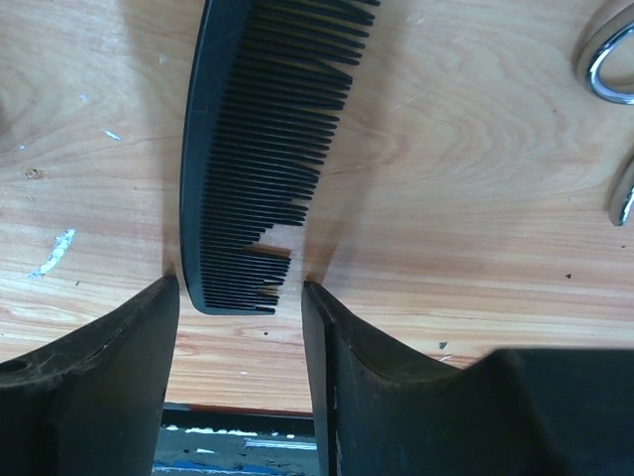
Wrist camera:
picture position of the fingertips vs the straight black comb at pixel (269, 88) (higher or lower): lower
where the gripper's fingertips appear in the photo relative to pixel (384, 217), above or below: below
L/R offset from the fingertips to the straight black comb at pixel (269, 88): right: 9 mm
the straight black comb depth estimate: 95 mm
